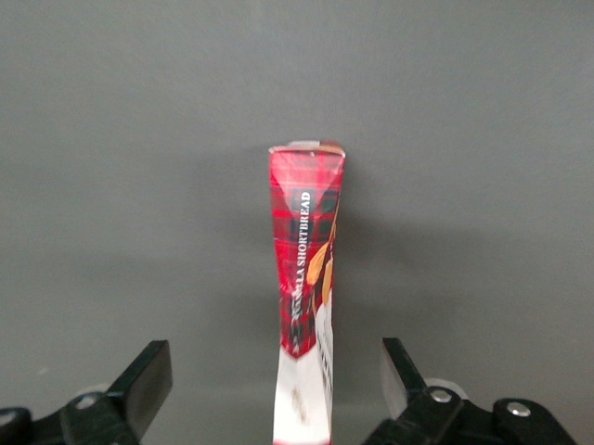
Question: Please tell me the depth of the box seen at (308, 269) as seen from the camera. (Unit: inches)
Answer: The camera is 8.0 inches from the box seen at (308, 269).

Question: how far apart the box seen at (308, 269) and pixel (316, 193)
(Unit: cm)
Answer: Best guess: 4.3 centimeters.

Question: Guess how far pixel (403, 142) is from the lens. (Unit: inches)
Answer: Close to 11.2 inches.

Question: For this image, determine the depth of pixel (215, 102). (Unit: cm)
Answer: 28.2 centimeters, roughly.

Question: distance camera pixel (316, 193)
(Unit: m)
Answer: Approximately 0.195 meters.

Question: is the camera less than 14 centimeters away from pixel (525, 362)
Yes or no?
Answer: no

